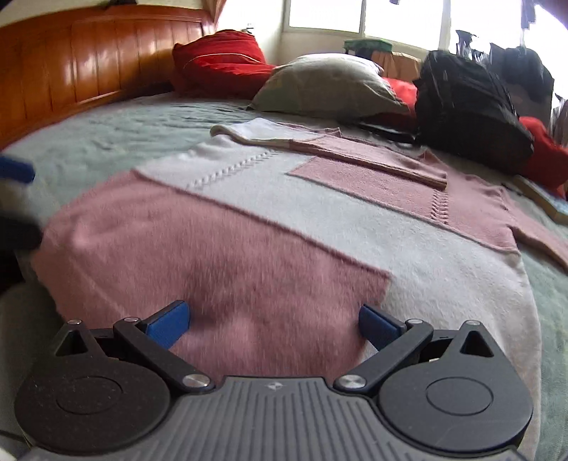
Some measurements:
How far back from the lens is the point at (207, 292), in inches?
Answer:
roughly 6.1 inches
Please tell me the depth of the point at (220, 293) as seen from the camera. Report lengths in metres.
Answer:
roughly 0.154 metres
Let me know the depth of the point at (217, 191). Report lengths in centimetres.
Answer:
roughly 24.6 centimetres
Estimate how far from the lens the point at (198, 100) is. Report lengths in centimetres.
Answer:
roughly 84.0 centimetres
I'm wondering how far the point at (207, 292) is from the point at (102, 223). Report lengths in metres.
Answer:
roughly 0.128 metres
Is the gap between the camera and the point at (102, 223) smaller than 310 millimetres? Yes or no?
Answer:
yes
